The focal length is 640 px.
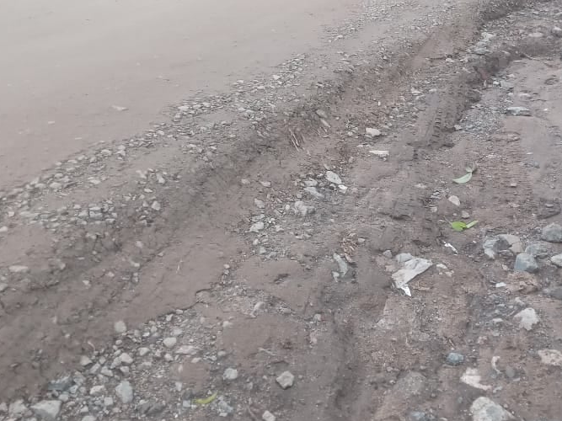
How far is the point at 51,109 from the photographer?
448cm

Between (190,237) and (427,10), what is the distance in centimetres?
468

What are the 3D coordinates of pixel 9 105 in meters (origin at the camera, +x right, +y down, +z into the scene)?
(-1.92, -0.75, 4.56)

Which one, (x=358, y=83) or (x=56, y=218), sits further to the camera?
(x=358, y=83)

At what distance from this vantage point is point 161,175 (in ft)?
12.4

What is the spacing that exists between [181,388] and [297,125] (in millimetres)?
2398

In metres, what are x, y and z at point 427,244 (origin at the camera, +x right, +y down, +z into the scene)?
(0.83, 0.19, 3.65)

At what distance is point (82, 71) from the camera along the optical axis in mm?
5192

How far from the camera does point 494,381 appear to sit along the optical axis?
2.73 m

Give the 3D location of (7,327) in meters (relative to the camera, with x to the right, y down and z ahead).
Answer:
(-1.14, 0.48, 2.75)

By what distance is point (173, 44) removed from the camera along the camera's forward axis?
231 inches

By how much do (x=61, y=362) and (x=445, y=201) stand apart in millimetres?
2447

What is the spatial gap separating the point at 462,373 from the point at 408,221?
3.97 feet

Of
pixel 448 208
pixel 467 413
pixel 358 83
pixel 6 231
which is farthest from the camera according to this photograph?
pixel 358 83

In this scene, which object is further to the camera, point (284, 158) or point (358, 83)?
point (358, 83)

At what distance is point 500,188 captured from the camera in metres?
4.16

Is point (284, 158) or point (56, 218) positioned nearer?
point (56, 218)

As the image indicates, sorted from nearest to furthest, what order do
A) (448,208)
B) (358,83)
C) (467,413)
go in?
1. (467,413)
2. (448,208)
3. (358,83)

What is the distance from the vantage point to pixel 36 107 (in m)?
4.51

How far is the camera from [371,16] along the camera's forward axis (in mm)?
6685

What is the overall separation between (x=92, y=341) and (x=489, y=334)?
1.79 metres

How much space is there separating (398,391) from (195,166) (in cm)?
188

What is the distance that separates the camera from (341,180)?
13.8ft
